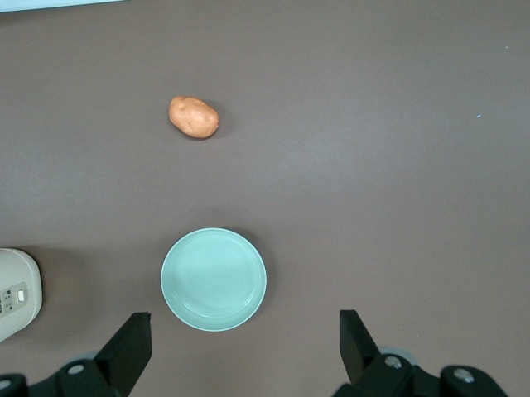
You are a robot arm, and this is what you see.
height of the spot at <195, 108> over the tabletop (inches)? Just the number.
2.0
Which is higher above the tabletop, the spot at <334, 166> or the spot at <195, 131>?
spot at <195, 131>
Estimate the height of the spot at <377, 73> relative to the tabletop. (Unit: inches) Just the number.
0.0
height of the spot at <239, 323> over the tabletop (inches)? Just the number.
1.1
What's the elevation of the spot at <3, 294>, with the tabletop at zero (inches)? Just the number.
4.1
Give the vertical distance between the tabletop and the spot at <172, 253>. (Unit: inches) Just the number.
0.9
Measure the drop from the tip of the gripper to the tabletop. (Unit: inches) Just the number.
18.4
